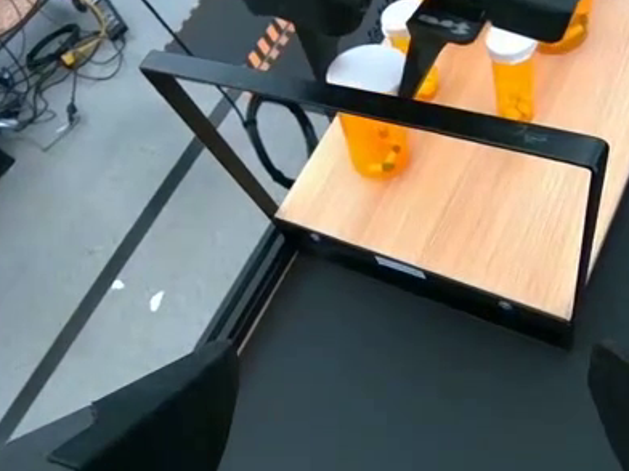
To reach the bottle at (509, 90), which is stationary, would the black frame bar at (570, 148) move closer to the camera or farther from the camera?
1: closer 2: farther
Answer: 2
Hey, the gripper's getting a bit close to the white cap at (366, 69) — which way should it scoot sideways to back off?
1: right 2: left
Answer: 1
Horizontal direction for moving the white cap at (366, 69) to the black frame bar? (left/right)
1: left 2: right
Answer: 2
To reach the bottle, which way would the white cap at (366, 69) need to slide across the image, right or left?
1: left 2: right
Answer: 2
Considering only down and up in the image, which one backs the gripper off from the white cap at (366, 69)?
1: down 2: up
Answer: 1
